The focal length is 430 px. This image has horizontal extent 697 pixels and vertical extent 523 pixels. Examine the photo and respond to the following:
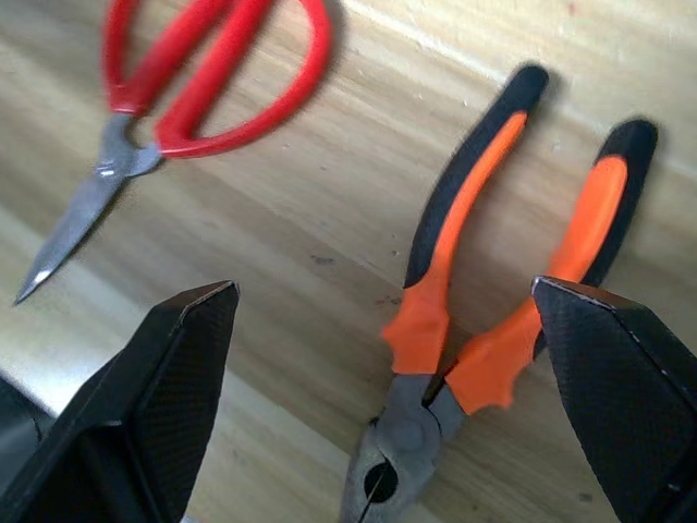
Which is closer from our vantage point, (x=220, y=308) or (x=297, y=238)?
(x=220, y=308)

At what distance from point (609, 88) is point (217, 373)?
14.8 centimetres

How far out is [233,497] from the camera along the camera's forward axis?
5.81 inches

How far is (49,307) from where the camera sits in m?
0.165

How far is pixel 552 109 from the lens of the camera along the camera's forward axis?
141mm

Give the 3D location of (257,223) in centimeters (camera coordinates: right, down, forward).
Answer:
(-3.1, -1.4, 15.5)

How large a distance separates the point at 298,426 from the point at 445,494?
5.2 centimetres

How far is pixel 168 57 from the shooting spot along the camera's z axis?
163mm

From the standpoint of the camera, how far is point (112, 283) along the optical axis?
0.532ft

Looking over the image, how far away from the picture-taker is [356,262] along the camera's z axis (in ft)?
0.486

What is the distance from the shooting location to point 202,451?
7.7 centimetres

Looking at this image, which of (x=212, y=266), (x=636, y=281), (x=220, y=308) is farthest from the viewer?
(x=212, y=266)

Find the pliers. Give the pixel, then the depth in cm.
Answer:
[497,357], 12.3 cm

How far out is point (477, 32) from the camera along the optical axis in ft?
0.487

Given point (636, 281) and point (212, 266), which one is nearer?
point (636, 281)

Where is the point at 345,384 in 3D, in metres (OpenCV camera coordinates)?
(0.001, 0.042, 0.145)

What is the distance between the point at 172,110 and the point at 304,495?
0.146 meters

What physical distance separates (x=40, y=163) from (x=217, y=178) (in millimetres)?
77
